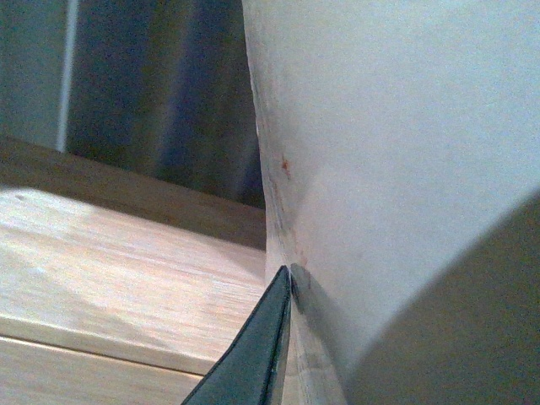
Q1. how far behind the spot at pixel <512, 67>, depth-wise, is the spot at pixel <175, 217> in centimetres? Roughly is fine. Reply in plain English.
A1. Depth-wise, the spot at pixel <175, 217> exceeds the spot at pixel <512, 67> by 38 cm.

Q2. What's the distance from my viewpoint to the light-wood shelf board seen at <127, 279> in centimetres? Roughly is fine. Reply in plain English.
A2. From the lens, the light-wood shelf board seen at <127, 279> is about 31 cm away.

Q3. The light-wood shelf board seen at <127, 279> and the spot at pixel <59, 270>: distance in centimetres? Roughly is fine. Reply in plain English.
A3. Straight-line distance, the light-wood shelf board seen at <127, 279> to the spot at pixel <59, 270>: 6 cm.

Q4. What's the distance to the spot at pixel <116, 213> from the camera position in centimetres? Roughly is fine. Reply in plain English.
A4. As far as I can tell, the spot at pixel <116, 213> is 41 cm from the camera.

Q5. Please determine how far apart the spot at pixel <95, 342> and the spot at pixel <512, 67> are. [centimetres] Roughly is fine. Reply in plain English.
A5. The distance of the spot at pixel <95, 342> from the spot at pixel <512, 67> is about 27 cm.

